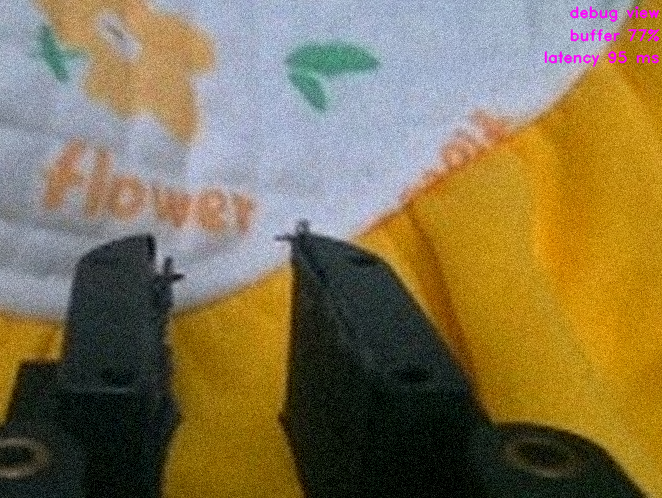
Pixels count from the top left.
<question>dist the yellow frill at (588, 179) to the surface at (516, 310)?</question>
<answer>Roughly 3.5 cm</answer>
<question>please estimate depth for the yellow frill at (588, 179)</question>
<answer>Roughly 15.4 cm</answer>
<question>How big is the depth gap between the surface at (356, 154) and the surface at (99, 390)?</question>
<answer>Roughly 7.1 cm</answer>
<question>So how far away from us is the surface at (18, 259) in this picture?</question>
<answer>Roughly 10.7 cm</answer>
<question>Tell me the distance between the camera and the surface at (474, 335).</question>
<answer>Roughly 12.6 cm</answer>
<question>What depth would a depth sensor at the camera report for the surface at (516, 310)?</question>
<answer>Roughly 12.9 cm</answer>
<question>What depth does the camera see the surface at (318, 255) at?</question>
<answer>Roughly 9.5 cm</answer>
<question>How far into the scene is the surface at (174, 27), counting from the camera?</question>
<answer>Roughly 14.0 cm</answer>
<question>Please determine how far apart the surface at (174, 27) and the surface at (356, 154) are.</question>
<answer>Roughly 3.4 cm</answer>
